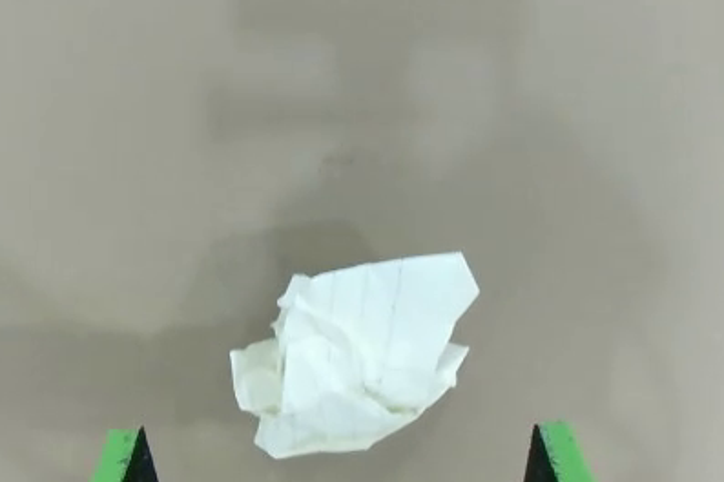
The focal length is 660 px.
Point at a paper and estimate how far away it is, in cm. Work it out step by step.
Pixel: (360, 356)
Edges: (345, 269), (371, 444)
Size in pixels = √((371 - 345)² + (444 - 269)²) = 177 px
Actual size ≈ 4.4 cm
Depth = focal length × actual size / size in pixels = 660 × 4.4 / 177 = 16.4 cm
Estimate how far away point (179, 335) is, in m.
0.188
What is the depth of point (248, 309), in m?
0.186
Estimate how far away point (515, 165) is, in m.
0.178
